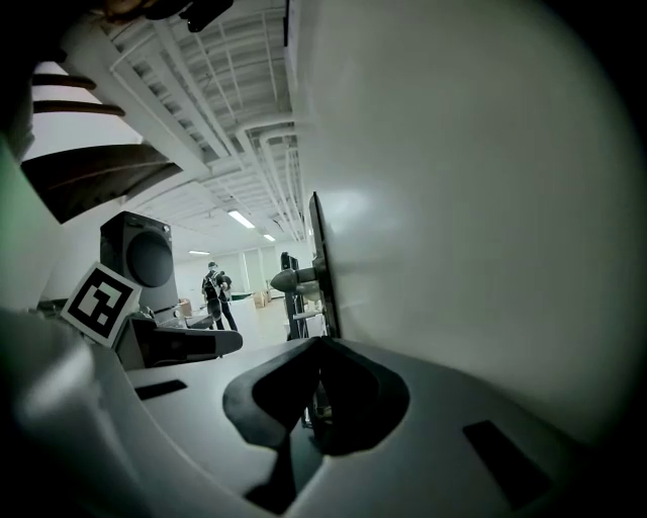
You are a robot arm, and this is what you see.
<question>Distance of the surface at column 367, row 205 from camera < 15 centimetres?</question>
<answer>yes</answer>
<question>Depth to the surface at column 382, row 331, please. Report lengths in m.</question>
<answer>Depth: 0.087 metres.</answer>
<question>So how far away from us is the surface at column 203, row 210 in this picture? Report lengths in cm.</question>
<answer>It's 251.1 centimetres away.</answer>
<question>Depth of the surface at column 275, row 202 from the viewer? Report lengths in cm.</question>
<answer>About 256.3 centimetres from the camera.</answer>
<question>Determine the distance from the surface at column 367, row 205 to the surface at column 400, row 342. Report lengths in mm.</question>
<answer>I get 83 millimetres.</answer>
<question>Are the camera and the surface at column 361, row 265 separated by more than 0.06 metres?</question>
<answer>yes</answer>
